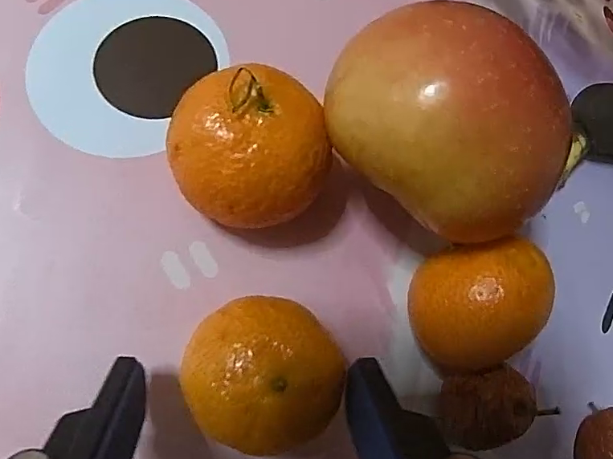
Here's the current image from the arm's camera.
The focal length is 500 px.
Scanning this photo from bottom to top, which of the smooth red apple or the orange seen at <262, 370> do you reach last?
the smooth red apple
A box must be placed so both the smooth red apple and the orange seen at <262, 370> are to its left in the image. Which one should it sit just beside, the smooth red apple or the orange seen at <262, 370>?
the smooth red apple
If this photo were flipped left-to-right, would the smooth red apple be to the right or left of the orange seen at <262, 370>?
left
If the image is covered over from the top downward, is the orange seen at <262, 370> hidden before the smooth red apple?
no
